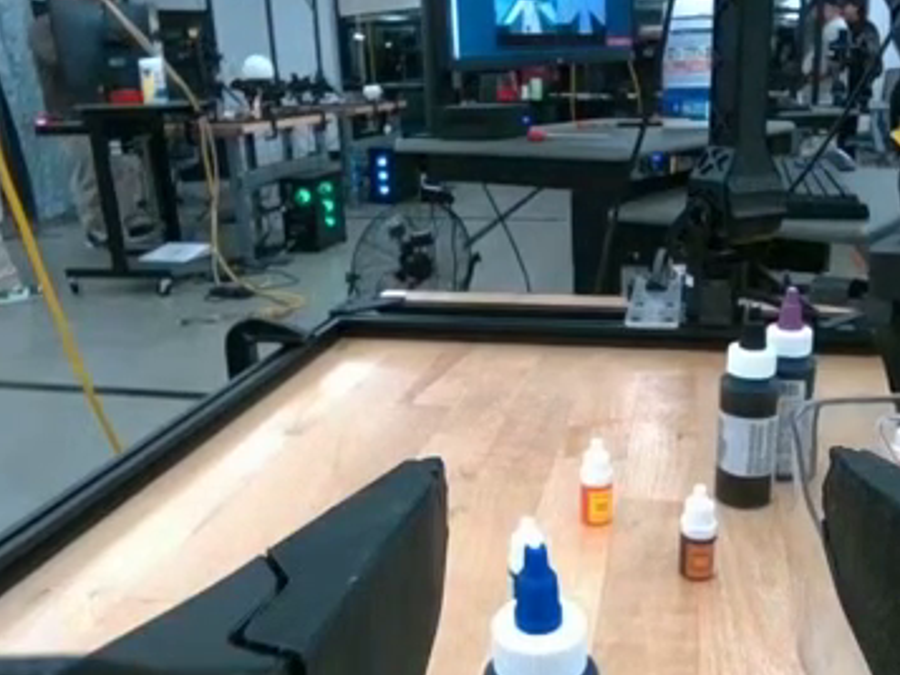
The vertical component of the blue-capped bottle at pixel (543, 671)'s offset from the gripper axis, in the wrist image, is 11 cm down.
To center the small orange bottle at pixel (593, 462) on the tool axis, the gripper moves 1 cm right and 17 cm down.
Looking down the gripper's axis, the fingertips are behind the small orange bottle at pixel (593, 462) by 32 cm.
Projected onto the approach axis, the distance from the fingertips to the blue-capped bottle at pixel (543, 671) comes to 8 cm.
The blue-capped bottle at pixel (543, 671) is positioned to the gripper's left.
